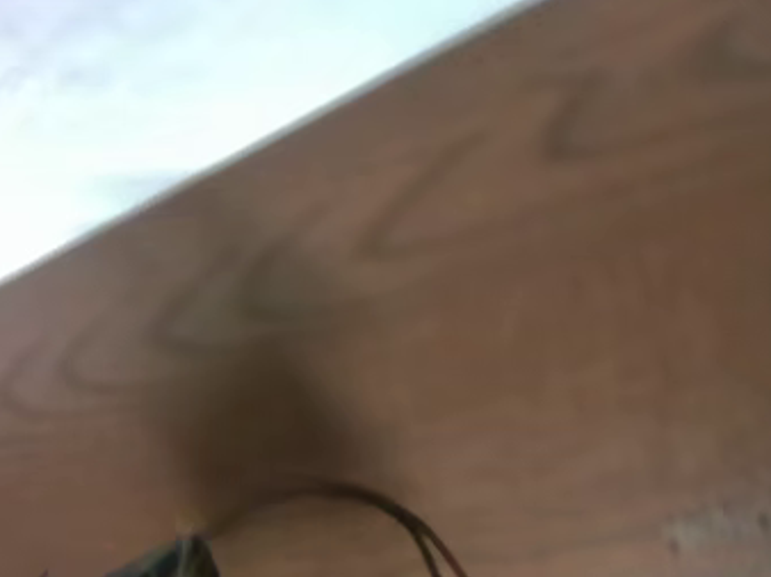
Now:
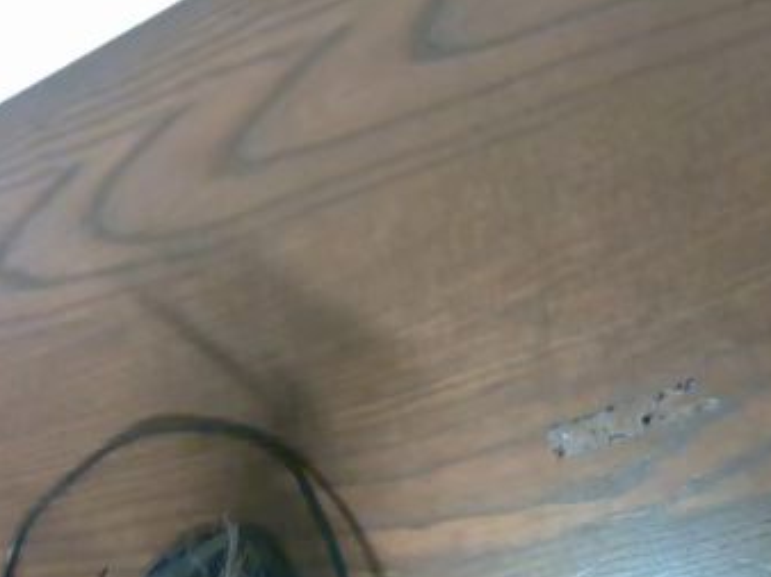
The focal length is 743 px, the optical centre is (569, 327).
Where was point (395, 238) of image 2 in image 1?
[523, 326]
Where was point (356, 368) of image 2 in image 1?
[480, 448]
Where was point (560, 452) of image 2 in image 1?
[675, 546]
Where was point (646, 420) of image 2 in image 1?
[763, 521]
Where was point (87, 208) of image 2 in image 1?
[241, 282]
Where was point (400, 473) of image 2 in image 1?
[516, 553]
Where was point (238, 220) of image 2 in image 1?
[376, 301]
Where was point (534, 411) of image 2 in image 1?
[652, 503]
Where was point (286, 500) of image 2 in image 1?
[405, 570]
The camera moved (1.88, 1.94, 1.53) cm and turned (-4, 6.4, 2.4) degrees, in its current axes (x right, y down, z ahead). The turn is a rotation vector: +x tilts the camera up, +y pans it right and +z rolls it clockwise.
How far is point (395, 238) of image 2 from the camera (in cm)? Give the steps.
In image 1: (523, 326)
Lens distortion: small
Corrected for the turn = (523, 326) rotated by (4, -6.4, -2.4) degrees = (437, 277)
Disparity in x = 437 − 395 = 42 px
Pixels from centre = 437 − 569 = -132 px
Depth = (focal length × move right − pixels from centre × move ahead) / disparity = (743 × 1.88 − (-132) × 1.53) / 42 = (1396.84 − (-201.96)) / 42 = 1598.8 / 42 = 38.1 cm
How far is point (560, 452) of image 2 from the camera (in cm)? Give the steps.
In image 1: (675, 546)
Lens distortion: small
Corrected for the turn = (675, 546) rotated by (4, -6.4, -2.4) degrees = (598, 486)
Disparity in x = 598 − 560 = 38 px
Pixels from centre = 598 − 569 = 29 px
Depth = (focal length × move right − pixels from centre × move ahead) / disparity = (743 × 1.88 − 29 × 1.53) / 38 = (1396.84 − 44.37) / 38 = 1352.47 / 38 = 35.6 cm
